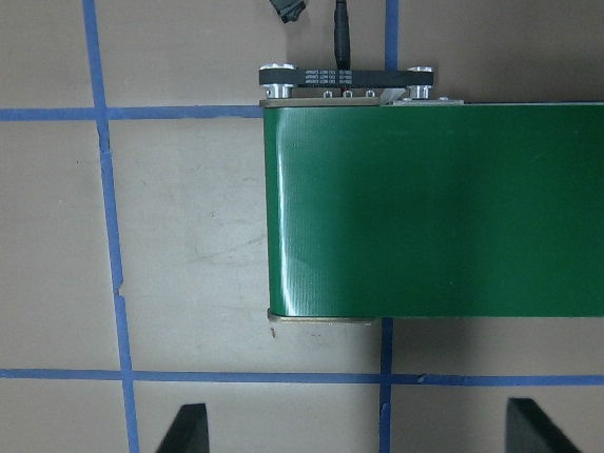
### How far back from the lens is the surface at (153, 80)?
Around 40.3 cm

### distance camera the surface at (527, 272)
Around 34.0 cm

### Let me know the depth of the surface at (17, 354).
Around 46.3 cm

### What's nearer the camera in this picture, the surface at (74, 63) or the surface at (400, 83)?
The surface at (400, 83)

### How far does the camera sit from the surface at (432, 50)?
Around 38.3 cm

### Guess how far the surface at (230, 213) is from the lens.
Around 42.1 cm

